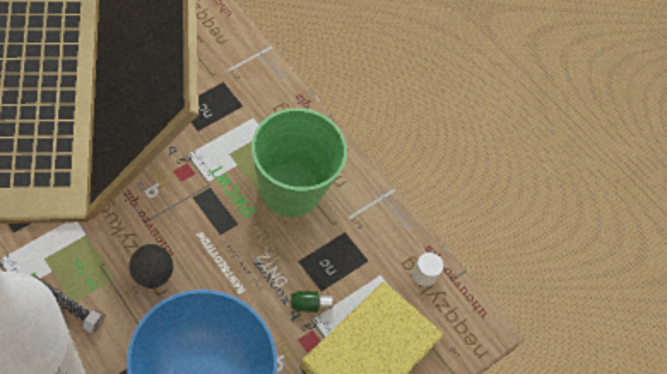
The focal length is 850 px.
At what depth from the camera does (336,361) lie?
72.5 cm

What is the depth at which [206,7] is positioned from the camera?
0.919 metres

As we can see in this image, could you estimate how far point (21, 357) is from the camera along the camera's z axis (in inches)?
20.17

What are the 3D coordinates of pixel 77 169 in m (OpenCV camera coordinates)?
(-0.244, -0.017, 0.789)

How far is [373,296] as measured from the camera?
759 mm

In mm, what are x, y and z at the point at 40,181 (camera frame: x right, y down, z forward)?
(-277, -5, 776)

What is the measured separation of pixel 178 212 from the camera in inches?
31.36

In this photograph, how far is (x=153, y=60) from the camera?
71.4 cm

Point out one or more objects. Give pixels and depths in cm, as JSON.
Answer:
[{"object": "laptop", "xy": [36, 70], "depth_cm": 83.5}, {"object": "plug", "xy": [310, 301], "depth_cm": 75.4}, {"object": "cap", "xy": [426, 268], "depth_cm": 77.8}, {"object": "sponge", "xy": [370, 352], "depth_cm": 73.3}]

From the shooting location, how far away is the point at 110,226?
77.9 cm

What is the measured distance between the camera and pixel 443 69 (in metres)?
1.948
